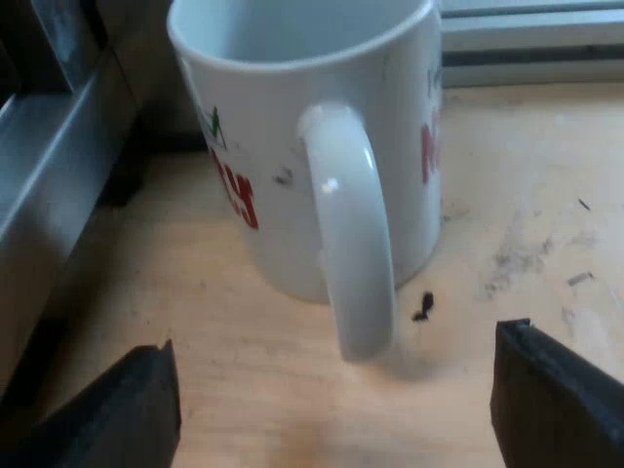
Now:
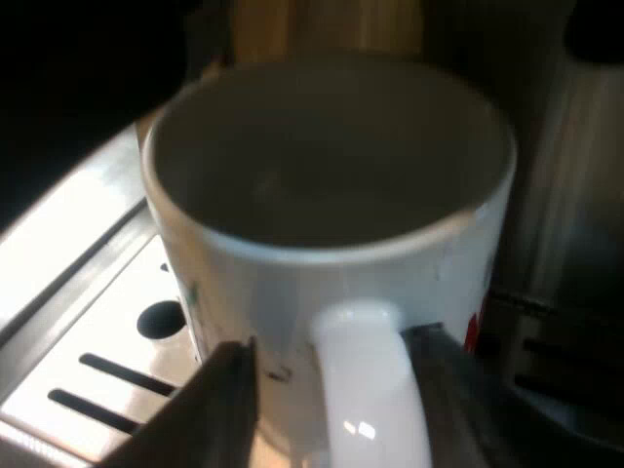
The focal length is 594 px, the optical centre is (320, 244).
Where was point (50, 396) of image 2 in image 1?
out of view
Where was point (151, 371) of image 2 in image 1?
out of view
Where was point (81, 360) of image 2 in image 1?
out of view
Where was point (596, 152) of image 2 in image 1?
out of view
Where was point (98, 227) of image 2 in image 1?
out of view
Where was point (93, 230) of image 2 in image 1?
out of view
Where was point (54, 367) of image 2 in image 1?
out of view
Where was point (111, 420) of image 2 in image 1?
out of view
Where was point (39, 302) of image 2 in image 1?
out of view
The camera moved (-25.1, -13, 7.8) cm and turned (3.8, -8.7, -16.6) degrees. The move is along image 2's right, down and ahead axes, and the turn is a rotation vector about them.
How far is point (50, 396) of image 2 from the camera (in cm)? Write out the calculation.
Same point in image 1: out of view, so can't triangulate
Estimated depth ≈ 20.7 cm
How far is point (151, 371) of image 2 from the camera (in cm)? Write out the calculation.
Same point in image 1: out of view, so can't triangulate
Estimated depth ≈ 21.3 cm
